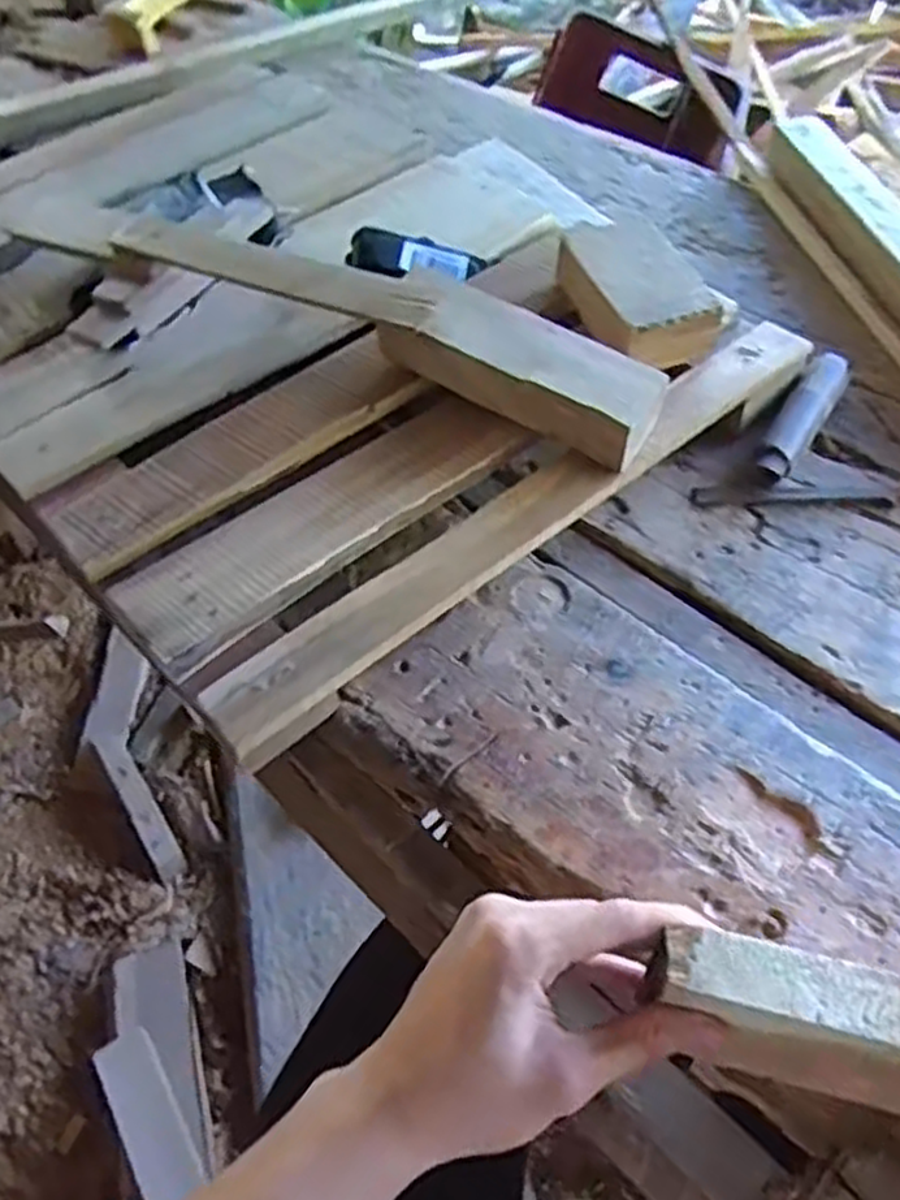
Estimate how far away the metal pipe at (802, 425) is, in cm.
60.3
